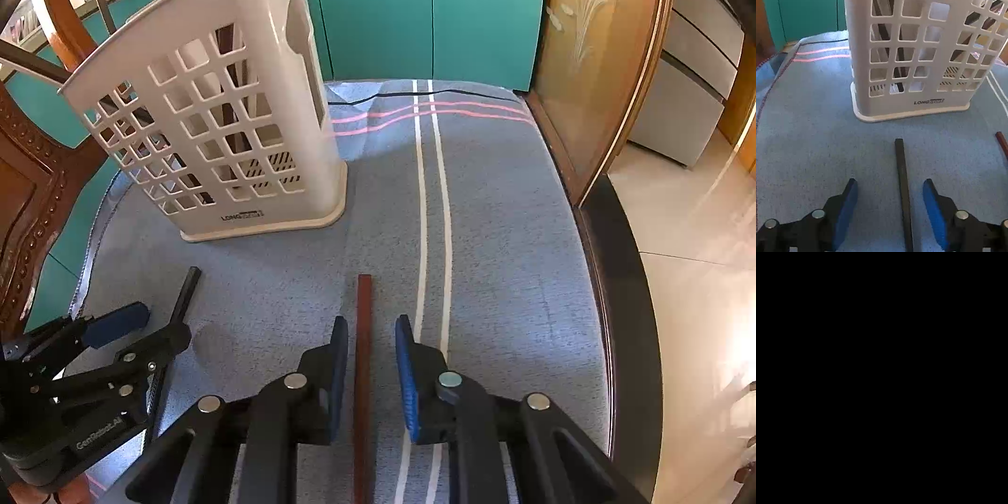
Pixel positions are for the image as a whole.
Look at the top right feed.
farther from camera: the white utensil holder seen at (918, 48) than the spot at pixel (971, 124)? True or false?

False

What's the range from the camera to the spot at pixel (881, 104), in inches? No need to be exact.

6

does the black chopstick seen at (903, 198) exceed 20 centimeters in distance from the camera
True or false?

False

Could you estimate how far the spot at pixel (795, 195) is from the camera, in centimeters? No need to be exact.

11

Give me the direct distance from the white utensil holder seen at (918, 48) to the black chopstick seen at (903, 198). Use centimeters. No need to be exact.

11

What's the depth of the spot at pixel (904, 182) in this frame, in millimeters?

124

